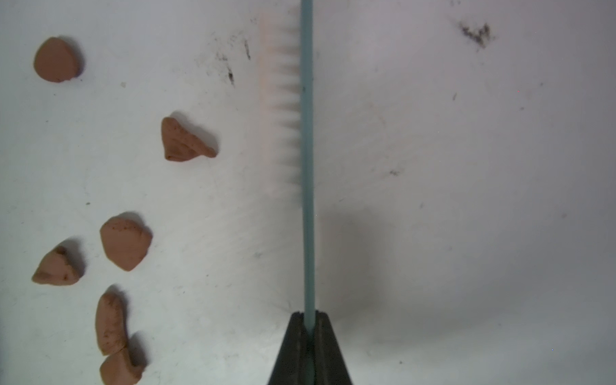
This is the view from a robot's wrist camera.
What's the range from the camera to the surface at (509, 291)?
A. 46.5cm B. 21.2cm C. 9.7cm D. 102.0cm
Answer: C
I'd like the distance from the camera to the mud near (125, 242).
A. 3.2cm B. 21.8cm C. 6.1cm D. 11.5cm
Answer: D
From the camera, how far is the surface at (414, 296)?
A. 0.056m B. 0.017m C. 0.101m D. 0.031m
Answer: C
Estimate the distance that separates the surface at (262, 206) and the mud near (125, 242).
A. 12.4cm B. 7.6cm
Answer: B
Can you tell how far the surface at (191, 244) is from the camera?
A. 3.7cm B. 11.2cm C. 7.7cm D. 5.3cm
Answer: B
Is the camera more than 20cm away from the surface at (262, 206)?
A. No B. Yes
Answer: A
